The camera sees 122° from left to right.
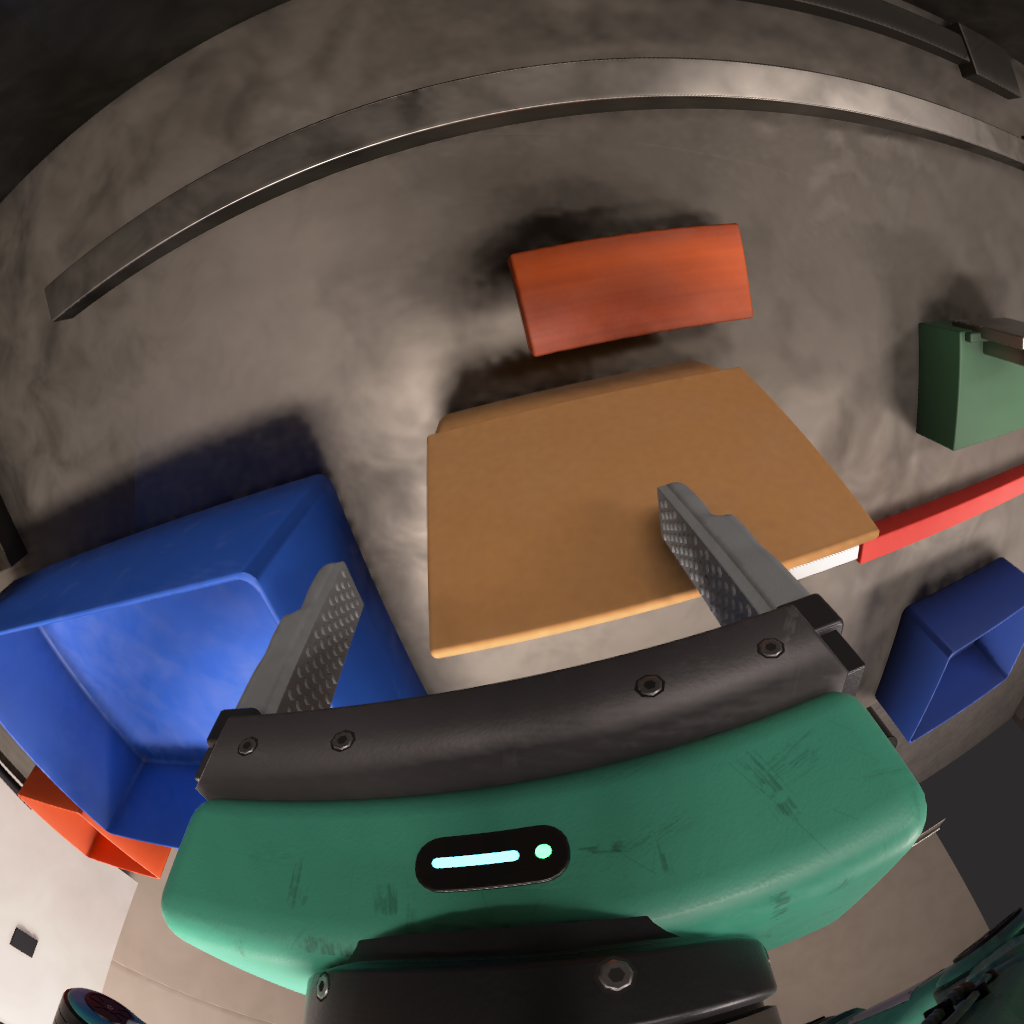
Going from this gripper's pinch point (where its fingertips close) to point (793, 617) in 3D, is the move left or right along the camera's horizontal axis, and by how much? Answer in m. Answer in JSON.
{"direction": "right", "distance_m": 0.051}

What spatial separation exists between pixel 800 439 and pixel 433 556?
0.17 m

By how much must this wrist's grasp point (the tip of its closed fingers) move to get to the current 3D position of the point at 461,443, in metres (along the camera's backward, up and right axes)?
(-0.065, 0.046, -0.021)

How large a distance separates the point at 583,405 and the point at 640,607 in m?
0.12

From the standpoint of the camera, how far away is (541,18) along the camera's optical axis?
0.19 meters

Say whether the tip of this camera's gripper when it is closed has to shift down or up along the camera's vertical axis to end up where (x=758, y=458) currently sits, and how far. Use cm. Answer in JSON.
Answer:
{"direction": "up", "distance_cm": 3.6}

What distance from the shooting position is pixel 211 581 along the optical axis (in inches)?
7.65

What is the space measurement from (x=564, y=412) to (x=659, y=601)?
114mm

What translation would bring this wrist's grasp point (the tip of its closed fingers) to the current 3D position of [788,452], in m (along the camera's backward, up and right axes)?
(-0.018, 0.039, 0.122)

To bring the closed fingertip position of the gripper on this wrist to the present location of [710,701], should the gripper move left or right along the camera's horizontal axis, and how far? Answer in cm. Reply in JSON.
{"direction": "right", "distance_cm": 3.2}

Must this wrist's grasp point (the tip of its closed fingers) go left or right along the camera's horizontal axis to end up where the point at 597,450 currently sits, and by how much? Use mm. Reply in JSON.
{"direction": "right", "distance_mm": 41}

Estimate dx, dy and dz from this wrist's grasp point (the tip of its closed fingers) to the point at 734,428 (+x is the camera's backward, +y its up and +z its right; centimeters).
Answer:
(-3.5, 5.1, 10.4)

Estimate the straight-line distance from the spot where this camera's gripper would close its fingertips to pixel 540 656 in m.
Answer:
0.25

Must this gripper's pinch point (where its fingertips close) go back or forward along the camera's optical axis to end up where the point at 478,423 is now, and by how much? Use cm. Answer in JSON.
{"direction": "forward", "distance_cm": 7.4}

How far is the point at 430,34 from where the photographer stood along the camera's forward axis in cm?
18.9

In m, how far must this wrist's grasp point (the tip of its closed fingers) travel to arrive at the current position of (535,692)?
0.09

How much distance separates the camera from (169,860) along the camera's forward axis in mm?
1430

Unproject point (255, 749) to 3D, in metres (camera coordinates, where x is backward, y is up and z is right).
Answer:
(-0.070, -0.043, -0.046)

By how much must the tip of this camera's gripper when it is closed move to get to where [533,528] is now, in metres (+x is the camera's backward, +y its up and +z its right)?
(-0.019, 0.007, 0.011)

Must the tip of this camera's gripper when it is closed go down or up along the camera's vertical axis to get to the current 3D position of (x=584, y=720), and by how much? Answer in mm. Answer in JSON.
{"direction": "down", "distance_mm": 17}
